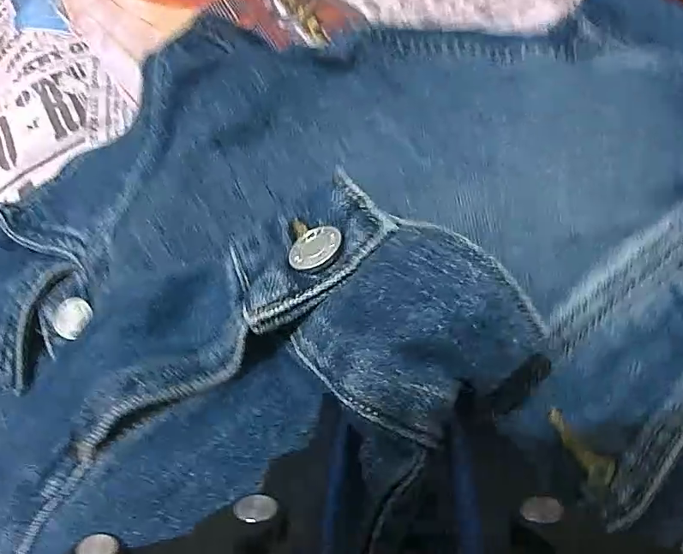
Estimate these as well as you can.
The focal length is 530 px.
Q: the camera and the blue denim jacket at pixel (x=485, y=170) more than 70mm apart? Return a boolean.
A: True
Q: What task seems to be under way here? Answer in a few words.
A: Handling or folding a denim garment
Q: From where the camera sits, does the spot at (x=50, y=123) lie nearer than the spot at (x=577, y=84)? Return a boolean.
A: False
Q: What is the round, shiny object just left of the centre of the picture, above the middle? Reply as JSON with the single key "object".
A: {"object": "metal button"}
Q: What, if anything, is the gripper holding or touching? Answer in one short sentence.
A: The gripper is touching a piece of blue denim clothing.
